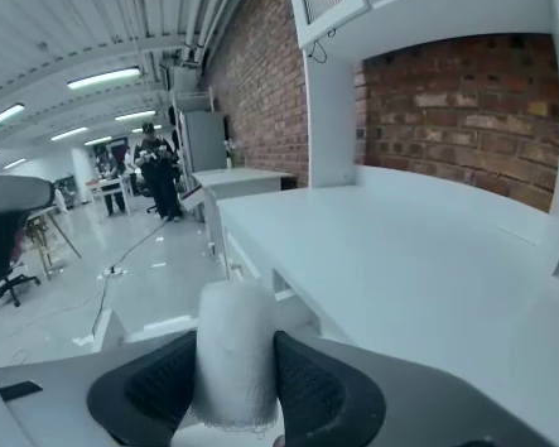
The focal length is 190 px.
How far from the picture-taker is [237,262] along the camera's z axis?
0.503 metres

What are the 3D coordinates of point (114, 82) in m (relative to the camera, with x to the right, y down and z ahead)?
(-2.977, -2.830, 2.381)

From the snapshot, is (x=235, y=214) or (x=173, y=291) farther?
(x=173, y=291)

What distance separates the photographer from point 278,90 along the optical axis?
1256 millimetres

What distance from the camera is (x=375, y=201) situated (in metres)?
0.551

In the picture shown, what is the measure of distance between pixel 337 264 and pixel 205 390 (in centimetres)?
22.1

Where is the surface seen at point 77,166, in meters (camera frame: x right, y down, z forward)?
(-5.144, -1.673, 3.246)

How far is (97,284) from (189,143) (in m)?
1.886

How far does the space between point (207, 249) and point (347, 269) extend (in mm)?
1775

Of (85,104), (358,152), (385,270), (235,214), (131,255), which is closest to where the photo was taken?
(385,270)

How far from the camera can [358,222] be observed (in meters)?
0.397

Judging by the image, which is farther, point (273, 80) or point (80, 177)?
point (80, 177)

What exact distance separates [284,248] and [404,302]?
7.22 inches

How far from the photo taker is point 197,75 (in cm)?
274.0

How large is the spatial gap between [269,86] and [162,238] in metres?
1.996

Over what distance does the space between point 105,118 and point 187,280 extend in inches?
198.97

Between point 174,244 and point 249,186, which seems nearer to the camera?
point 249,186

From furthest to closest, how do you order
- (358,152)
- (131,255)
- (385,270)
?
(131,255)
(358,152)
(385,270)

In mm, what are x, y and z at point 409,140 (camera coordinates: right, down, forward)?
(483, -303, 638)

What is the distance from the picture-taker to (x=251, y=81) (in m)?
1.536

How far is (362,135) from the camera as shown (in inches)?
31.77

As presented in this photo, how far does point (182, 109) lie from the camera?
2.428 m

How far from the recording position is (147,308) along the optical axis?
3.366ft
